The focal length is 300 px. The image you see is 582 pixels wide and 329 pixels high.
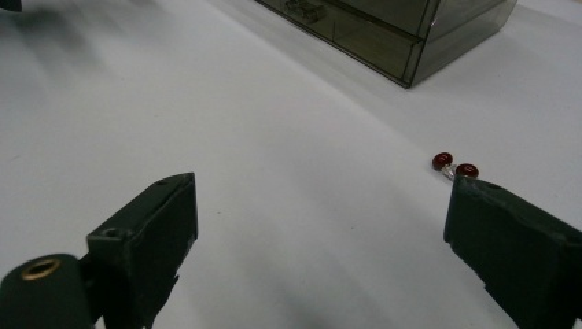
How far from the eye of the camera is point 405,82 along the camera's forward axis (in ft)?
0.70

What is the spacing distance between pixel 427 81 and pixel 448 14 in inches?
1.94

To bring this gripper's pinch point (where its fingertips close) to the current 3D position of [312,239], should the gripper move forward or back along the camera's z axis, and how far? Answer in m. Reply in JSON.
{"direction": "forward", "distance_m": 0.038}

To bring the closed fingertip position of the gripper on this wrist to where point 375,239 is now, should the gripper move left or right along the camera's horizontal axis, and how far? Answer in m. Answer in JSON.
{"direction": "right", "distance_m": 0.033}

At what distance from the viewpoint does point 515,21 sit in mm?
272

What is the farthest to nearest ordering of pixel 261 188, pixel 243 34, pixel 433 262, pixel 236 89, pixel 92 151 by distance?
pixel 243 34 > pixel 236 89 > pixel 92 151 > pixel 261 188 > pixel 433 262

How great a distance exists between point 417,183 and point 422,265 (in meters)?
0.05

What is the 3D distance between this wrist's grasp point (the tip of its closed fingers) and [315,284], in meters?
0.05

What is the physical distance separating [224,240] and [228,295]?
2.7 cm

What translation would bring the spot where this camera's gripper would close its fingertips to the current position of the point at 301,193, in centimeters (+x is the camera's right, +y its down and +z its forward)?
(-0.3, 1.0, 5.4)

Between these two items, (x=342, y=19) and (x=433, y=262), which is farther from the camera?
(x=342, y=19)

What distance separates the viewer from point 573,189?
0.16 meters

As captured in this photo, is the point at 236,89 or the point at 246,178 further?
the point at 236,89

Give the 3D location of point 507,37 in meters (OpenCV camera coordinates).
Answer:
(0.187, -0.110, 0.256)

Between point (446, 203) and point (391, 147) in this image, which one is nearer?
point (446, 203)

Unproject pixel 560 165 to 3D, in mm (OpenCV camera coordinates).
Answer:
(157, 0, 172)

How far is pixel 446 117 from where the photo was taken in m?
0.20

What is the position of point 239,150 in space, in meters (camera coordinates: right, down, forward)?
(-0.032, -0.009, 0.188)

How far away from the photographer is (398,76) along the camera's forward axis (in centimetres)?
21.6

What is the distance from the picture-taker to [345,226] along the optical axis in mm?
153

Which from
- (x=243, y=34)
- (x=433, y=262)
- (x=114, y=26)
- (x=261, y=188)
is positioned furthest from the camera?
(x=114, y=26)

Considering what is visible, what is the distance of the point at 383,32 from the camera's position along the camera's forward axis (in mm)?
207

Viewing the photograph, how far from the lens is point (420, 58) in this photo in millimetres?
195

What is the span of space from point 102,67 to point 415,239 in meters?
0.27

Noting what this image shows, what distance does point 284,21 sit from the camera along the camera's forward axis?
28.5 cm

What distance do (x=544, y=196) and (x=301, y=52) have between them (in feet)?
0.63

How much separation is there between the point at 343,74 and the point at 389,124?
6.0 cm
